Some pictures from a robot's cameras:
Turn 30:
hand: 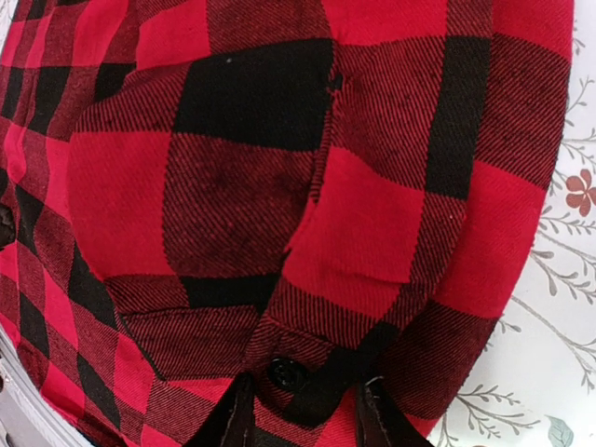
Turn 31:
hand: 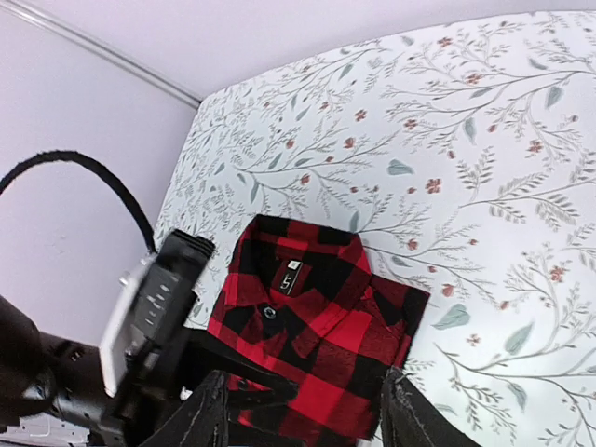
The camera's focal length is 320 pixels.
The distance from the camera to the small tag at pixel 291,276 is 35 centimeters.
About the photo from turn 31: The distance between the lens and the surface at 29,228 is 51 centimeters.
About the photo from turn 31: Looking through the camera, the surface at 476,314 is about 23 centimeters away.
